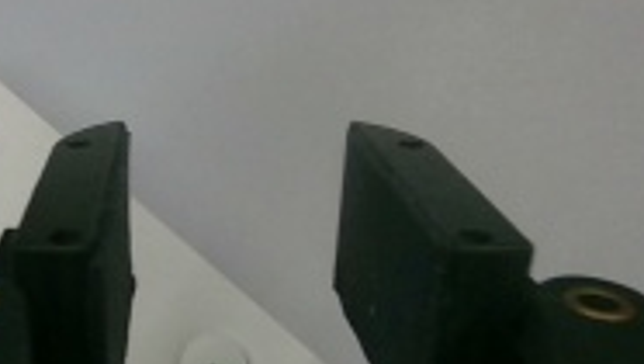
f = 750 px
The z-distance from the camera to the spot at 251,175 is 210 millimeters.
The z-distance from the camera to the spot at 368,289 is 104 millimeters.
The z-distance from the camera to the spot at 8,112 is 179 millimeters.
The z-distance from the camera to the spot at 638,26 is 237 millimeters.
The z-distance from the camera to the spot at 320,275 is 199 millimeters.
The z-distance from the camera to the spot at 285,230 is 203 millimeters.
From the lens, the spot at 586,98 is about 226 millimeters away.
